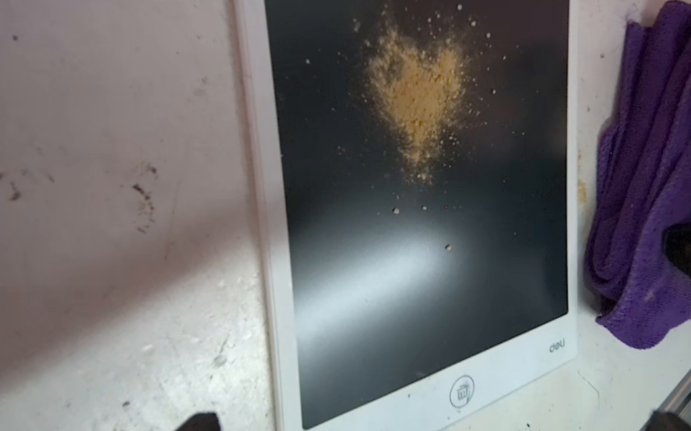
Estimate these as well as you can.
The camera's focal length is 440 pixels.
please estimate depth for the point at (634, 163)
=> 20.2 cm
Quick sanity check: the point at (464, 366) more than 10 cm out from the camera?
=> yes
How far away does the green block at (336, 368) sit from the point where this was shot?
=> not found
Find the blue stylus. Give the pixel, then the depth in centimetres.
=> no blue stylus in this image
